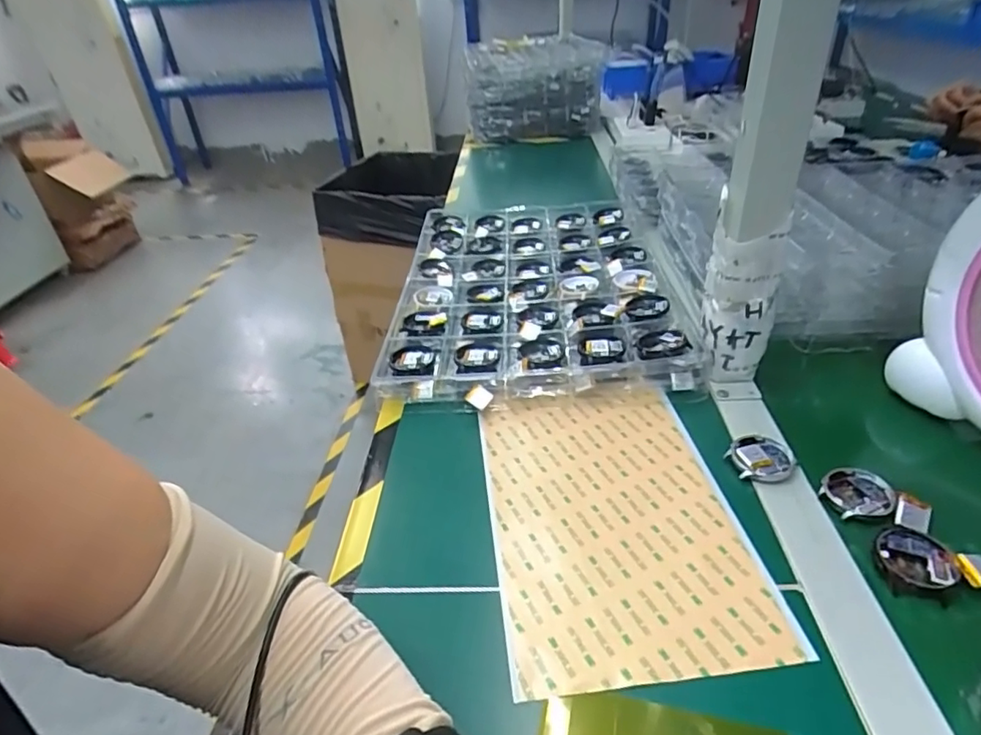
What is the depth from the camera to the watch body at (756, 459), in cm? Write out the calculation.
Edges: (724, 454), (795, 466)
Actual size across the view ≈ 5.5 cm
Apparent size = √((795 - 724)² + (466 - 454)²) = 72 px
Focal length ≈ 570 px
Distance = focal length · actual size / apparent size = 570 · 5.5 / 72 = 43.5 cm
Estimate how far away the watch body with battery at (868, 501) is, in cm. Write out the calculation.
Edges: (819, 489), (931, 508)
Actual size across the view ≈ 8.1 cm
Apparent size = √((931 - 819)² + (508 - 489)²) = 114 px
Distance = focal length · actual size / apparent size = 570 · 8.1 / 114 = 40.5 cm
